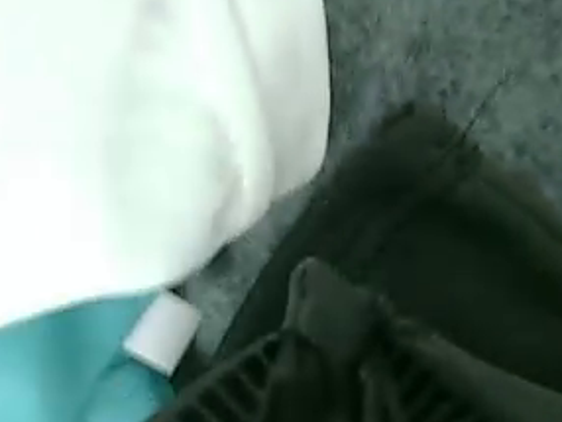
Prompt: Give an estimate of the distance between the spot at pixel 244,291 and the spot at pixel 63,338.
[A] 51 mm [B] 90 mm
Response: A

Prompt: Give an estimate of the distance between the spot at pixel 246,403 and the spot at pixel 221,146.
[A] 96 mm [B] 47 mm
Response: B

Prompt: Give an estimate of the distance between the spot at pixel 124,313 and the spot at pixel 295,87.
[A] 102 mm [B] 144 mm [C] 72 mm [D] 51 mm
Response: D

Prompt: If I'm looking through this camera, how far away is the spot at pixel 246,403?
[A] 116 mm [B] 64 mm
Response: A

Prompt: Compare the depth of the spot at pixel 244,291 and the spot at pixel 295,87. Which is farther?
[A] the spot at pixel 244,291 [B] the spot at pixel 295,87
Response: A

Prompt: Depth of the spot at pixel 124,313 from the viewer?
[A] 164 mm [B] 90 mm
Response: A

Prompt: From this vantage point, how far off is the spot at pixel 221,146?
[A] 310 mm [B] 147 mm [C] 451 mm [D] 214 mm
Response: B

